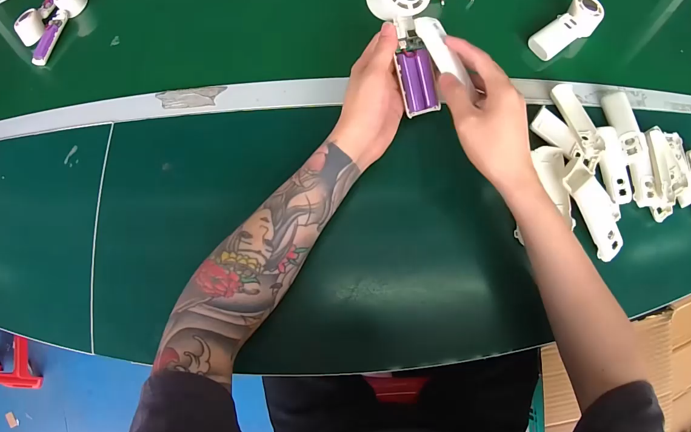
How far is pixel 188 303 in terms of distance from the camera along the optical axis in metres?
0.296

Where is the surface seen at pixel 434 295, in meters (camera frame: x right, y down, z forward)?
(0.091, 0.083, 0.374)

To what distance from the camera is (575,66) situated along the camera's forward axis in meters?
0.910

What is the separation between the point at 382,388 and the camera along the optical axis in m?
0.702

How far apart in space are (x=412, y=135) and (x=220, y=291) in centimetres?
26.1

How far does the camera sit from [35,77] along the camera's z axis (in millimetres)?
443

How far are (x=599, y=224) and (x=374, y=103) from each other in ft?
0.983

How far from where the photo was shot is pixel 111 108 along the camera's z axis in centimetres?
42.2

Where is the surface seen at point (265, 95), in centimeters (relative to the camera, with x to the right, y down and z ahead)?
(-9.9, -14.4, 42.9)

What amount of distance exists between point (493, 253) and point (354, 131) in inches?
8.48

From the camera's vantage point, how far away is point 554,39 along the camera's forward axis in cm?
43.9

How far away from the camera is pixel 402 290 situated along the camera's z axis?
374 millimetres

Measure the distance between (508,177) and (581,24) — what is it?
14.30 inches

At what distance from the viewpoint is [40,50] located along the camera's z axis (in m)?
0.435

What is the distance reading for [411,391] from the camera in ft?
2.194

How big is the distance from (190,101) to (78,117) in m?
0.177

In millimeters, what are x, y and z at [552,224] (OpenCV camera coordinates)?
(182, 11, 295)
